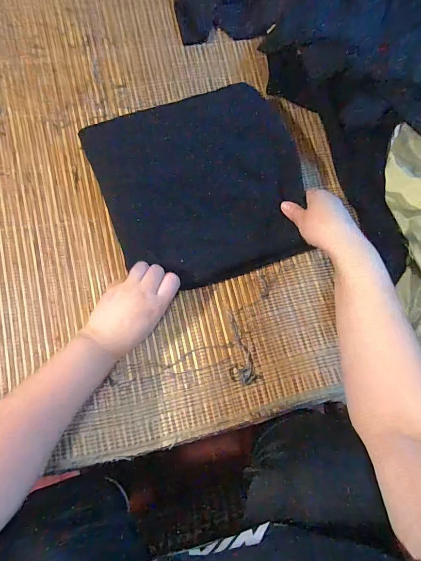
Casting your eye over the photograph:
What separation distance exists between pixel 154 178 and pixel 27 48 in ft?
0.848

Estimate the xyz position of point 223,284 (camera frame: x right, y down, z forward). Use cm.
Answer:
(1.7, 0.5, 42.6)

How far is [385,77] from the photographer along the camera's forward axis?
17.79 inches

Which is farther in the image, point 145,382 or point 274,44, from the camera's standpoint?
point 274,44

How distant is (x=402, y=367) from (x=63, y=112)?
20.22 inches

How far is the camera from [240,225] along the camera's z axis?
1.420 ft

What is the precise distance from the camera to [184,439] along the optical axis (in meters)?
0.377

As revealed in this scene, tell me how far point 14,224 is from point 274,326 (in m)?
0.360

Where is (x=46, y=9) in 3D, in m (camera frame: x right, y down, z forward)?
(-0.231, -0.381, 0.452)

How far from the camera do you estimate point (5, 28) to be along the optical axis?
441mm

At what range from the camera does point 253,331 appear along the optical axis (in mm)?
411

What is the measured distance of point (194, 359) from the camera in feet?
1.321

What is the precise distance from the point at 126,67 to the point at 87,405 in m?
0.461

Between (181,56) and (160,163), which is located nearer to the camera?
(160,163)

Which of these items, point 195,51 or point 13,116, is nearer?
point 13,116

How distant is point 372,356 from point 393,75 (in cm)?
39.6

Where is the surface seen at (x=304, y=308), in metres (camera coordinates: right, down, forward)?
(0.124, 0.036, 0.424)

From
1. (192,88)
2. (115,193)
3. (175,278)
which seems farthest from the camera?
(192,88)

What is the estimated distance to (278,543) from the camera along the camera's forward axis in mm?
238

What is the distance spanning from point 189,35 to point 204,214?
0.284m

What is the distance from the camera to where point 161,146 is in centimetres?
43.1

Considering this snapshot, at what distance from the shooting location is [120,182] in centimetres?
42.2

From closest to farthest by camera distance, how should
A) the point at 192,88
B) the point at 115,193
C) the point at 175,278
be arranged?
the point at 175,278 < the point at 115,193 < the point at 192,88
